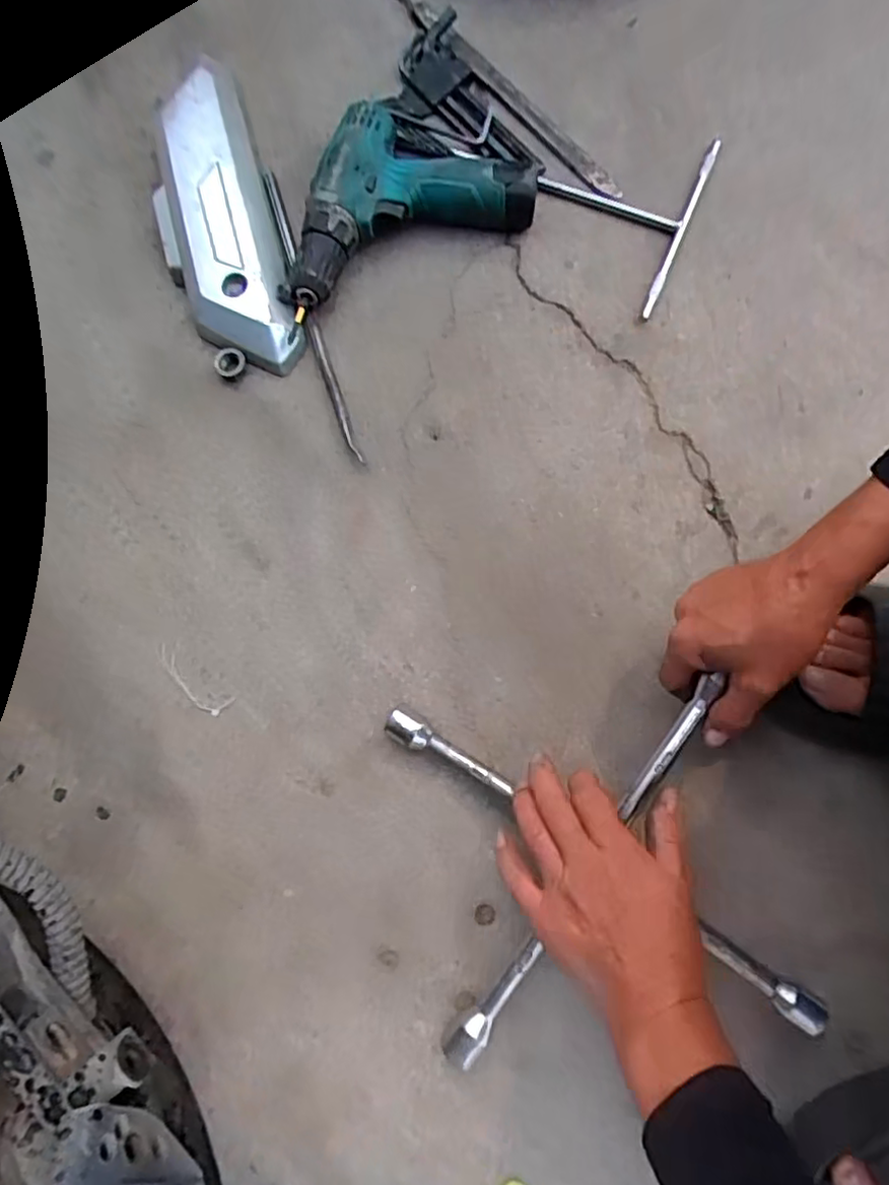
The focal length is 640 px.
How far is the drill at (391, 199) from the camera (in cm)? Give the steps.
Opposite edges: (304, 213), (535, 212)
Physical size: about 20.0 cm
Size in pixels = sqrt((535 - 304)^2 + (213 - 212)^2) = 231 px
Distance = focal length * physical size / size in pixels = 640 * 20.0 / 231 = 55.4 cm
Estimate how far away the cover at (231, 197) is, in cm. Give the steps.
Opposite edges: (198, 61), (281, 377)
Physical size: about 28.7 cm
Size in pixels = sqrt((281 - 198)^2 + (377 - 61)^2) = 327 px
Distance = focal length * physical size / size in pixels = 640 * 28.7 / 327 = 56.2 cm
